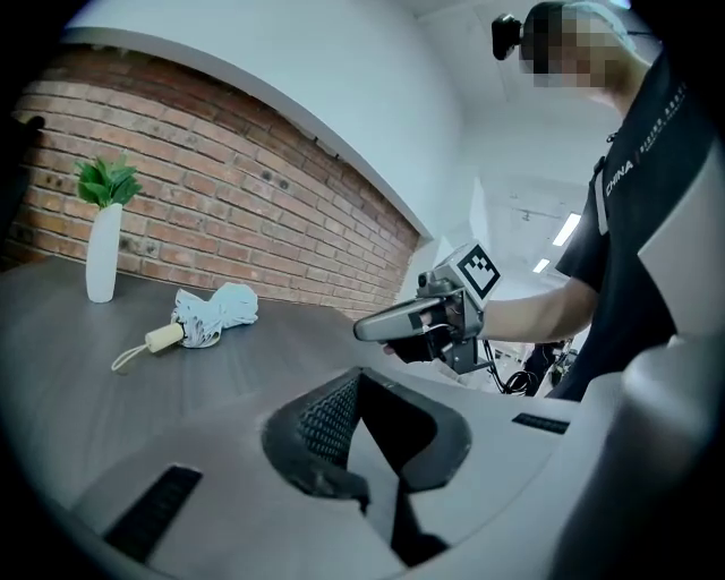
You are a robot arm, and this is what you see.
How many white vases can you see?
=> There is one white vase.
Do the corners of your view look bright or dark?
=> The corners are dark, as in a fisheye view.
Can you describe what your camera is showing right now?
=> A fisheye view shows a dark tabletop with a folded umbrella and a white vase of green leaves by a brick wall, while a person in a dark shirt with a blurred face holds a gripper device on the right.
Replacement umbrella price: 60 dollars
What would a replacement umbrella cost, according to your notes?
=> A replacement umbrella would cost 60 dollars.
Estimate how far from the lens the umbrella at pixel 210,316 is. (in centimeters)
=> 25.8
